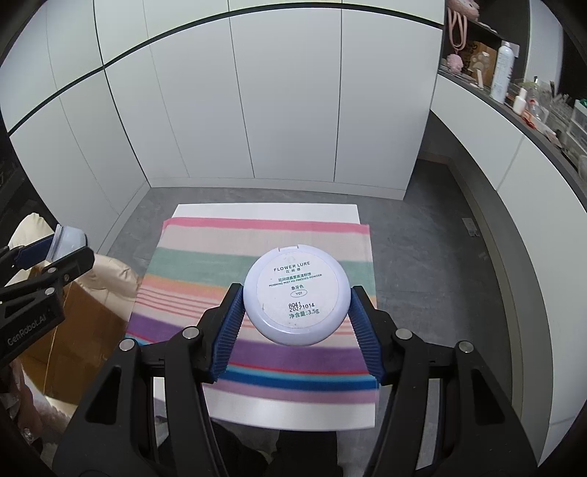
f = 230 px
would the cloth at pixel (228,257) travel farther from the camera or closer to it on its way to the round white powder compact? closer
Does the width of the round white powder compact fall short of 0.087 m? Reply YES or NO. YES
